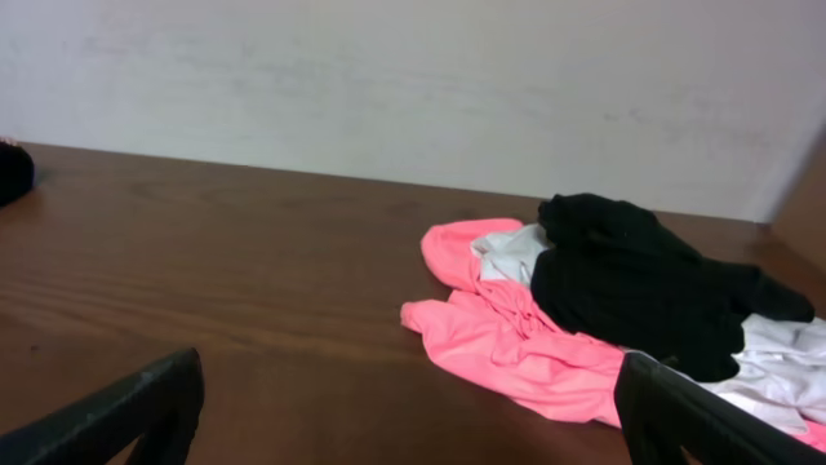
Test item: indicate whether the pink garment @ <518, 337> is located left or right of the gripper. -> I'm going with right.
What advance is still needed to bring the fingertips level with the black garment @ <634, 279> in m? -> Still 0.207 m.
In this image, is the white garment @ <775, 362> less than 0.6 m from the tips of the fingers? -> yes
In gripper-forward terms, how far away is the pink garment @ <518, 337> from the tips in m? -> Looks like 0.191 m.
State the lateral offset of the black garment @ <634, 279> with respect to the gripper tips. (Unit: m) -> Looks like 0.173 m right.
